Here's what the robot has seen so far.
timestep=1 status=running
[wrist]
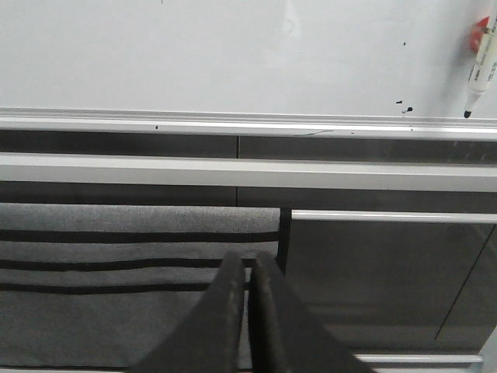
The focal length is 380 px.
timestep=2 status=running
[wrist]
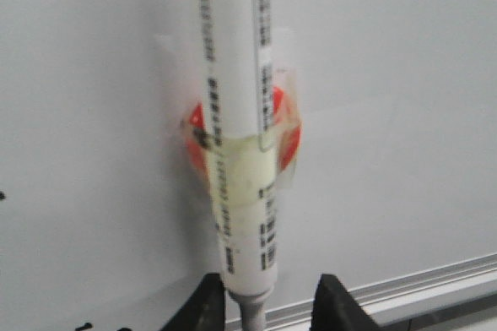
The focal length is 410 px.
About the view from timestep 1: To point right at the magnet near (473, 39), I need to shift 6.6 in to the right and 2.5 in up.
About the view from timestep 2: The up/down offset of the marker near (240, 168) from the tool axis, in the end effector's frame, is 1.7 in up.
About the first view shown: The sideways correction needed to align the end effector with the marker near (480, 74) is 6.7 in to the right.
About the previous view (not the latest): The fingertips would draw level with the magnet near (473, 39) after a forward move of 7.8 in.
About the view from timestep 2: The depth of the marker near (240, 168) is 3.5 in.
